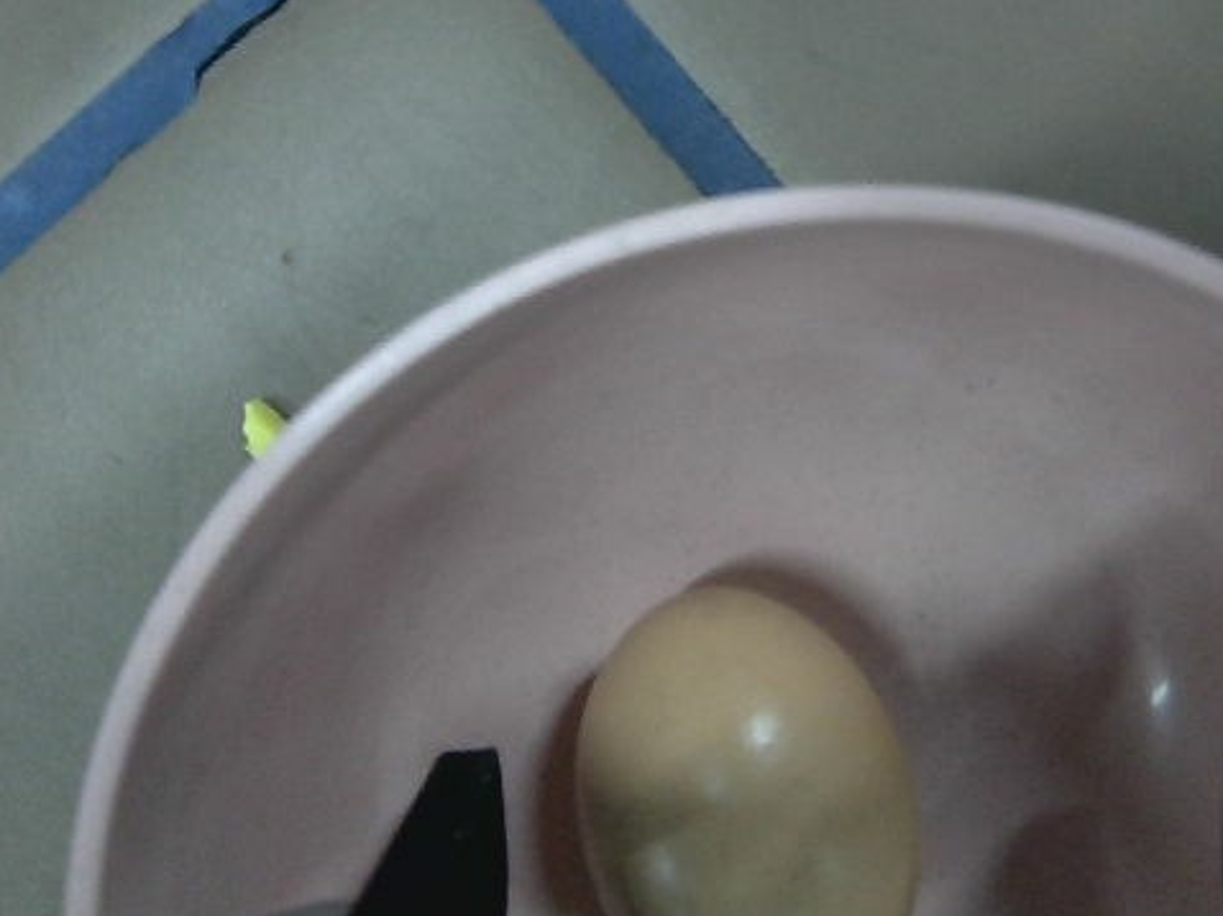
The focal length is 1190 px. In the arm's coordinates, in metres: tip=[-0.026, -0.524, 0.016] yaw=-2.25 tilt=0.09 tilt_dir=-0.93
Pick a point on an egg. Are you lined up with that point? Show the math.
Egg: at (745, 781)
Spot straight below the gripper: (856, 777)
Offset right in the image ≈ -0.015 m
Offset up in the image ≈ 0.006 m
Image right, in the arm's axes = (cos(yaw), sin(yaw)) = (cos(-2.25), sin(-2.25)) = (-0.628, -0.778)
Image up, in the arm's axes = (-sin(yaw), cos(yaw)) = (0.778, -0.628)
Move = offset right * image right + offset up * image up = -0.015 * (-0.628, -0.778) + 0.006 * (0.778, -0.628) = (0.014, 0.008) m
New position = tip + move = (-0.026, -0.524) + (0.014, 0.008) = (-0.012, -0.516) m
Distance to move = sqrt(0.014^2 + 0.008^2) = 0.016 m
Lined up (within 0.02 m)? 0.016 < 0.02, so yes
